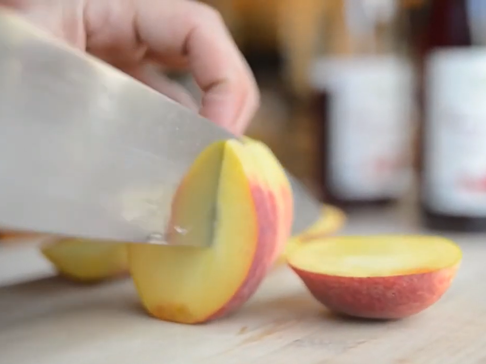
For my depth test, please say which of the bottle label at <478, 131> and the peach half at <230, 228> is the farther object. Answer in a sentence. Out of the bottle label at <478, 131> and the peach half at <230, 228>, the one further from the camera is the bottle label.
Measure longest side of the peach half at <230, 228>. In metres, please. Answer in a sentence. Measured along its longest side, the peach half at <230, 228> is about 0.086 m.
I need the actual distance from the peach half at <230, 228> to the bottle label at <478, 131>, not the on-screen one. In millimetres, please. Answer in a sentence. The estimated distance from the bottle label at <478, 131> to the peach half at <230, 228> is 204 mm.
